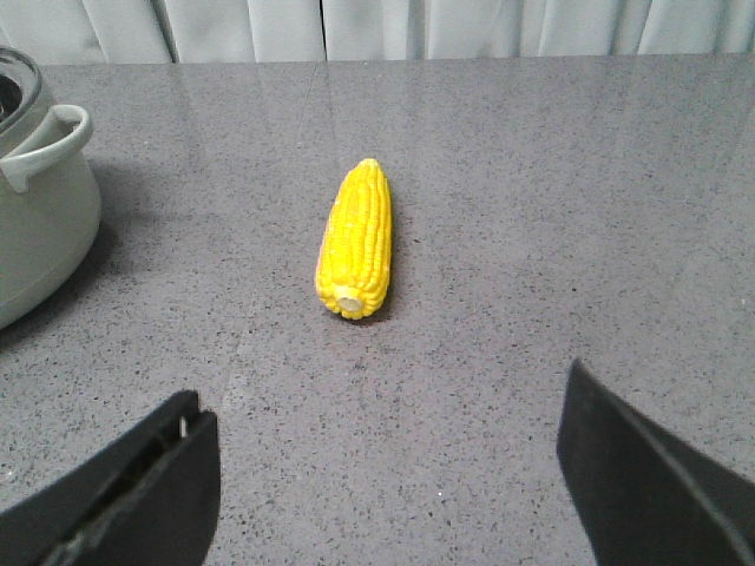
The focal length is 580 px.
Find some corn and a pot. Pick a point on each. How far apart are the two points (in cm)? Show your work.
Corn: pixel (352, 276), depth ≈ 38.6 cm
Pot: pixel (48, 185), depth ≈ 39.2 cm
Gap in the image plane ≈ 21.2 cm
Depth gap = 39.2 - 38.6 = 0.6 cm
Total distance = √(gap in the image plane² + depth gap²) = √(21.2² + 0.6²) = 21.2 cm
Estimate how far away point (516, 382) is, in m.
0.370
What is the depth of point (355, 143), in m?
0.595
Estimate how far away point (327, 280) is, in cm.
39.1
